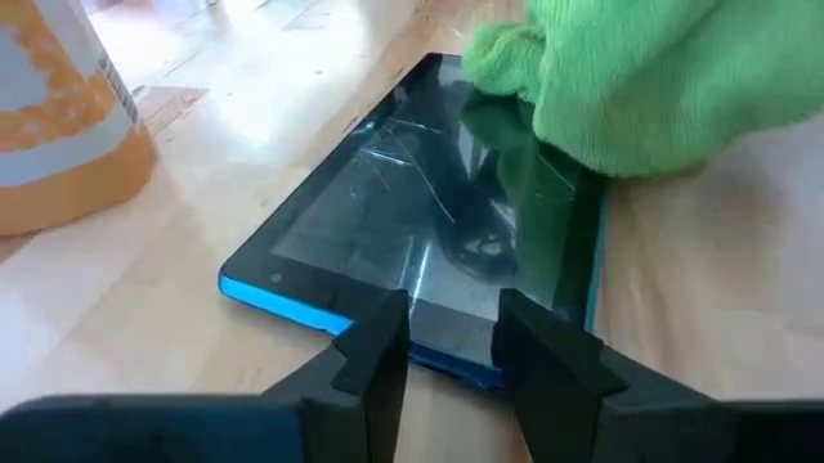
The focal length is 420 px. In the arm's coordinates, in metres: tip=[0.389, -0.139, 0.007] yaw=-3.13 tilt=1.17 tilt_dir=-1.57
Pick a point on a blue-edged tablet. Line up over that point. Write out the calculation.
Blue-edged tablet: pixel (444, 210)
Going straight down, the gripper lands at: (450, 332)
Gap right in the picture ≈ 0.001 m
Gap up in the picture ≈ 0.053 m
Picture right, in the arm's axes = (cos(yaw), sin(yaw)) = (cos(-3.13), sin(-3.13)) = (-1.000, -0.012)
Picture up, in the arm's axes = (-sin(yaw), cos(yaw)) = (0.012, -1.000)
Move = gap right × picture right + gap up × picture up = 0.001 × (-1.000, -0.012) + 0.053 × (0.012, -1.000) = (0.000, -0.053) m
New position = tip + move = (0.389, -0.139) + (0.000, -0.053) = (0.389, -0.192) m
Length of the move = √(0.000² + (-0.053)²) = 0.053 m
Lined up before the move (within 0.02 m)? 0.053 ≥ 0.02, so no
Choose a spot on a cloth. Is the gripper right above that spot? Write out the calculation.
Cloth: pixel (653, 77)
Going straight down, the gripper lands at: (450, 332)
Gap right in the picture ≈ 0.072 m
Gap up in the picture ≈ 0.077 m
Picture right, in the arm's axes = (cos(yaw), sin(yaw)) = (cos(-3.13), sin(-3.13)) = (-1.000, -0.012)
Picture up, in the arm's axes = (-sin(yaw), cos(yaw)) = (0.012, -1.000)
Move = gap right × picture right + gap up × picture up = 0.072 × (-1.000, -0.012) + 0.077 × (0.012, -1.000) = (-0.071, -0.078) m
New position = tip + move = (0.389, -0.139) + (-0.071, -0.078) = (0.318, -0.217) m
Length of the move = √((-0.071)² + (-0.078)²) = 0.105 m
Lined up (within 0.02 m)? 0.105 ≥ 0.02, so no
